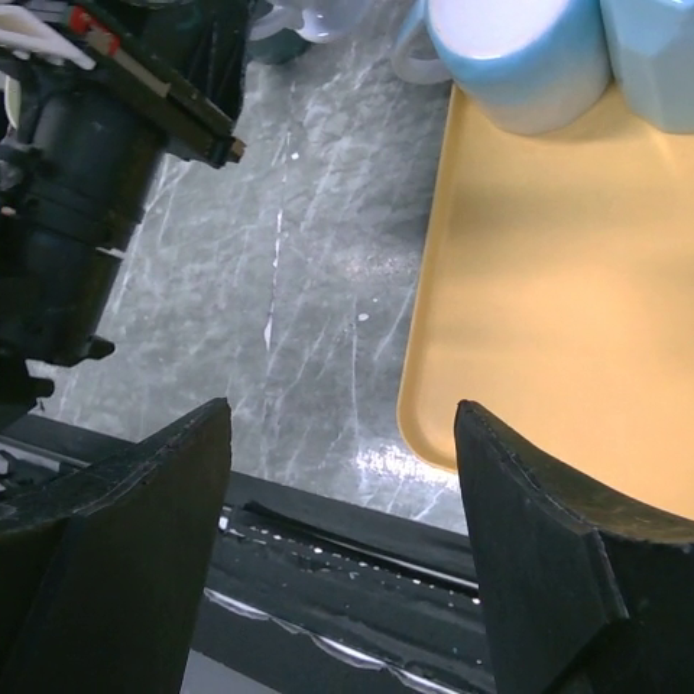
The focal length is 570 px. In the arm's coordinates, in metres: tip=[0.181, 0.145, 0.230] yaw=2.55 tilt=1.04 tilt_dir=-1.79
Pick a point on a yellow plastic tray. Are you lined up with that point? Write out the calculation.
Yellow plastic tray: pixel (616, 288)
Where the gripper would land if lowered straight down: (554, 392)
Gap right in the image ≈ 0.035 m
Gap up in the image ≈ 0.059 m
Image right, in the arm's axes = (cos(yaw), sin(yaw)) = (cos(2.55), sin(2.55)) = (-0.830, 0.558)
Image up, in the arm's axes = (-sin(yaw), cos(yaw)) = (-0.558, -0.830)
Move = gap right × image right + gap up × image up = 0.035 × (-0.830, 0.558) + 0.059 × (-0.558, -0.830) = (-0.062, -0.029) m
New position = tip + move = (0.181, 0.145) + (-0.062, -0.029) = (0.119, 0.116) m
Distance to move = √((-0.062)² + (-0.029)²) = 0.068 m
Lined up (within 0.02 m)? 0.068 ≥ 0.02, so no
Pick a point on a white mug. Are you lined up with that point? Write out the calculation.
White mug: pixel (320, 20)
Where the gripper would land if lowered straight down: (554, 392)
Gap right in the image ≈ -0.109 m
Gap up in the image ≈ 0.217 m
Image right, in the arm's axes = (cos(yaw), sin(yaw)) = (cos(2.55), sin(2.55)) = (-0.830, 0.558)
Image up, in the arm's axes = (-sin(yaw), cos(yaw)) = (-0.558, -0.830)
Move = gap right × image right + gap up × image up = -0.109 × (-0.830, 0.558) + 0.217 × (-0.558, -0.830) = (-0.031, -0.241) m
New position = tip + move = (0.181, 0.145) + (-0.031, -0.241) = (0.150, -0.096) m
Distance to move = √((-0.031)² + (-0.241)²) = 0.243 m
Lined up (within 0.02 m)? 0.243 ≥ 0.02, so no
